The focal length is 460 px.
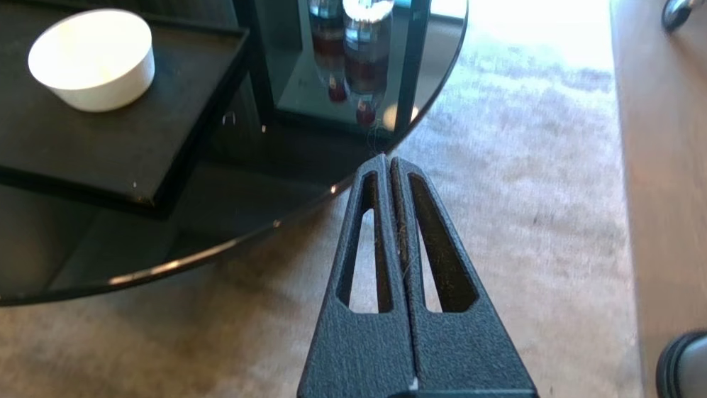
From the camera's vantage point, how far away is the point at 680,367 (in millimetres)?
731

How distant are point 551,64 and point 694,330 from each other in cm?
68.9

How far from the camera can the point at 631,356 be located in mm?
765

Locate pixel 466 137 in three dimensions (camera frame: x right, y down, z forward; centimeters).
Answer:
(25.3, -14.0, 102.6)

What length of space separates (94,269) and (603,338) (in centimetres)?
78.1

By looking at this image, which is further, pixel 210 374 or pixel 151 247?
pixel 210 374

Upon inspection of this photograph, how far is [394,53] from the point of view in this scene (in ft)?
1.715

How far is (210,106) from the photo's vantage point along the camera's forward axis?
47.4 cm

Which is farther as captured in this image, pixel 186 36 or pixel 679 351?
pixel 679 351

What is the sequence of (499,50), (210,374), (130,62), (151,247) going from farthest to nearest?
(499,50) > (210,374) > (130,62) > (151,247)

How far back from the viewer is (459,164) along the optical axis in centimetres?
98.3

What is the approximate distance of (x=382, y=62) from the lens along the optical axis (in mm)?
515

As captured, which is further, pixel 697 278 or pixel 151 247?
pixel 697 278

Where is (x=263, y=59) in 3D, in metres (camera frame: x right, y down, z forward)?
(-0.105, -0.161, 0.520)

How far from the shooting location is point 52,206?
0.407 metres

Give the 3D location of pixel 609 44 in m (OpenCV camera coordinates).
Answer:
(0.688, -0.416, 1.207)

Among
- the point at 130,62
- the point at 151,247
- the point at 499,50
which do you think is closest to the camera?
the point at 151,247

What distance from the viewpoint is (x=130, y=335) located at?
0.775m

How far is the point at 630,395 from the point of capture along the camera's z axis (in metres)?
0.731

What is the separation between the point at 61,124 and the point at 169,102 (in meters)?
0.107

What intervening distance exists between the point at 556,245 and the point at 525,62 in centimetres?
53.0

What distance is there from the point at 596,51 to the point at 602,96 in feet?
0.567

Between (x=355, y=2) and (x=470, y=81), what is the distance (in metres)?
0.661
